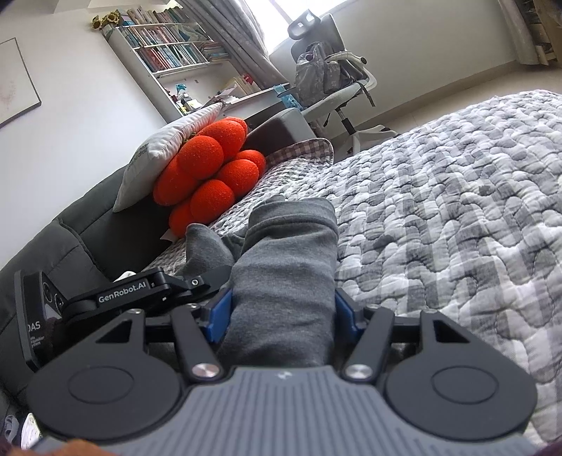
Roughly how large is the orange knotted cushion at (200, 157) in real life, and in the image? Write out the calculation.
True size ≈ 12.1 cm
Edges: (186, 174), (216, 140)
Apparent size = √((216 - 186)² + (174 - 140)²) = 45 px
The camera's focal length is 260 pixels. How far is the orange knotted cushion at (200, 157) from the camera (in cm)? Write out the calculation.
Distance from the camera = focal length × true size / apparent size = 260 × 12.1 / 45 = 69.9 cm
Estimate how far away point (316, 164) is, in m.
0.748
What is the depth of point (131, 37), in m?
1.166
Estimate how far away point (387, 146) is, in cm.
31.5
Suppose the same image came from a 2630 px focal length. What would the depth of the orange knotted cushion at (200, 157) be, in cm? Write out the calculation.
Distance from the camera = focal length × true size / apparent size = 2630 × 12.1 / 45 = 707.2 cm
